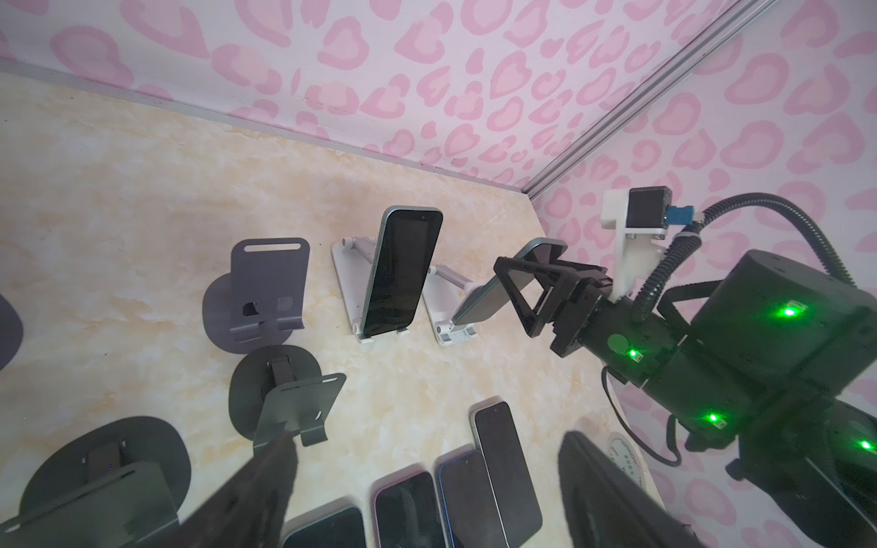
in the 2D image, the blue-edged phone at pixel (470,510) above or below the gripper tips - below
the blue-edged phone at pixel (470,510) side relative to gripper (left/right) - right
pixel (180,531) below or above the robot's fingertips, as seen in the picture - below
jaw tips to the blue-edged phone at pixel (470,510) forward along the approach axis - 13.4 cm
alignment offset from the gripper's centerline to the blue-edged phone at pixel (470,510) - right 4.8 cm; down 29.4 cm
